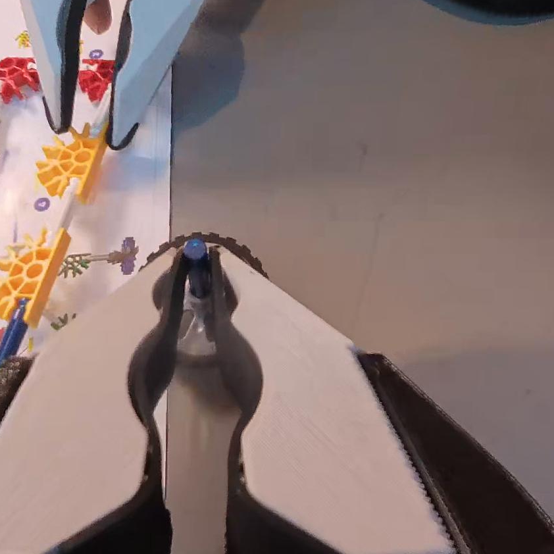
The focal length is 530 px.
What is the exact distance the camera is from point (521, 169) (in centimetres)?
21.9

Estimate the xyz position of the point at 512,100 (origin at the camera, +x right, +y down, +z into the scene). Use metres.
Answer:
(0.091, -0.070, 0.236)

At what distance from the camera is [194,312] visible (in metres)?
0.164

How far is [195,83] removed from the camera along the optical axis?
238 millimetres

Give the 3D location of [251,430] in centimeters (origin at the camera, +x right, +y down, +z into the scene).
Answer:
(-0.5, 2.4, 8.1)

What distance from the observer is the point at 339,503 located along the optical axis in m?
0.070

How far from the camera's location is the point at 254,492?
70 millimetres

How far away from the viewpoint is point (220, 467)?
0.160 metres

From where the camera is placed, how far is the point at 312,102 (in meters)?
0.234

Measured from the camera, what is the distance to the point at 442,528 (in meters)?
0.069

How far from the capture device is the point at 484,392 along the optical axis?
17.6 cm

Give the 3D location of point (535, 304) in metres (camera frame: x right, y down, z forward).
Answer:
(0.084, 0.011, 0.191)
